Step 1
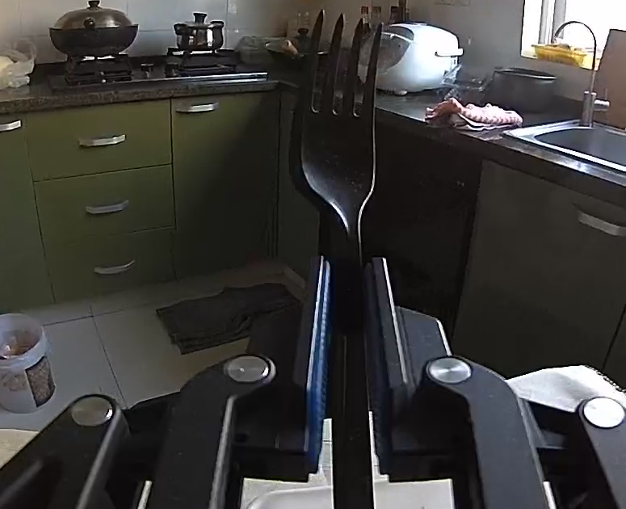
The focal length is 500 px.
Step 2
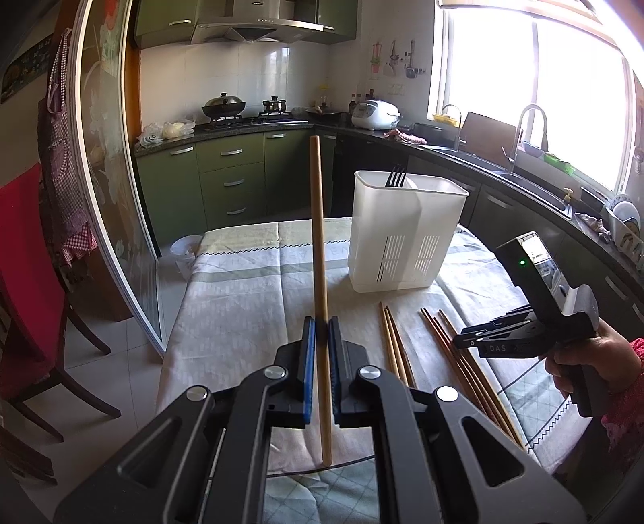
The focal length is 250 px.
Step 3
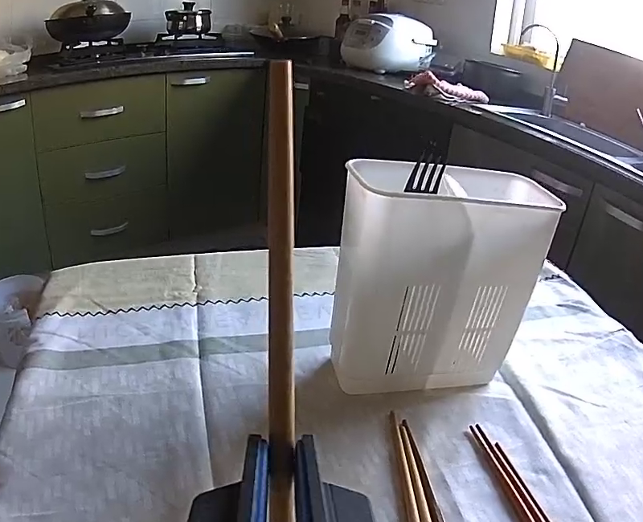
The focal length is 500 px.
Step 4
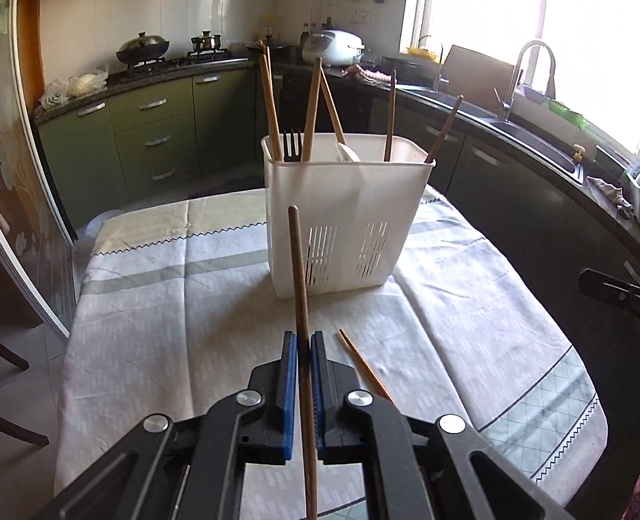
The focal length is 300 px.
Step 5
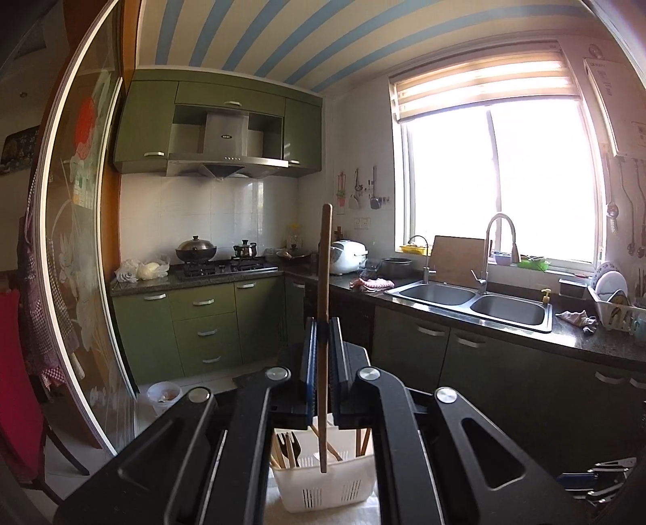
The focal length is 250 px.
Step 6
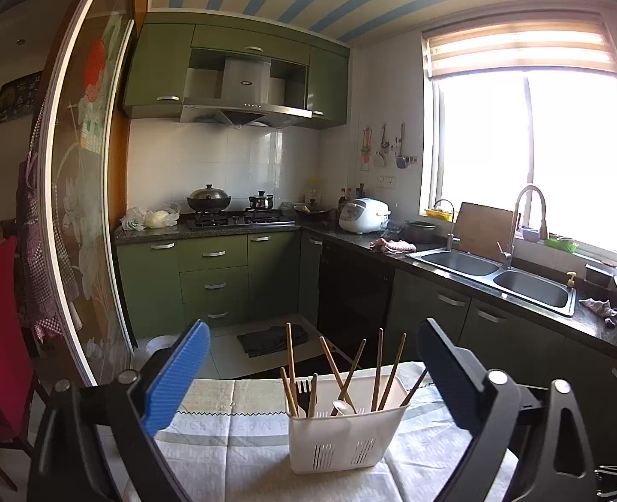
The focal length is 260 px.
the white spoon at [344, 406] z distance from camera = 0.25 metres
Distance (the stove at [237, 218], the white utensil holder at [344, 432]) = 1.75 metres
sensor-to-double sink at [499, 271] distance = 0.97 metres
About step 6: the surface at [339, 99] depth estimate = 1.94 metres
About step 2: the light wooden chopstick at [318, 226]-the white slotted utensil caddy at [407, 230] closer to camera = The light wooden chopstick
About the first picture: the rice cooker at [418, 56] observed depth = 1.34 metres
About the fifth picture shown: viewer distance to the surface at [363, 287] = 1.21 metres
